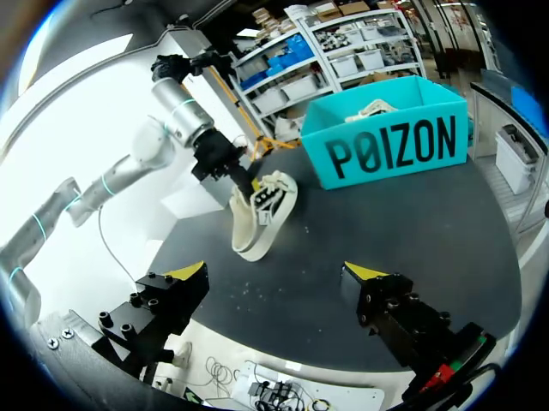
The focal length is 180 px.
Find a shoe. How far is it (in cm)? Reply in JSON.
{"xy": [260, 220], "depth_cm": 40.6}
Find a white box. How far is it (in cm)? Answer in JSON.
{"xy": [304, 87], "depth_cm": 185.9}
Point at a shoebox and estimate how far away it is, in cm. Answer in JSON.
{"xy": [418, 137], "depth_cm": 26.3}
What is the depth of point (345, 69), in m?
1.515
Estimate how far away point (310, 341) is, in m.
0.218
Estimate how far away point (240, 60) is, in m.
1.820
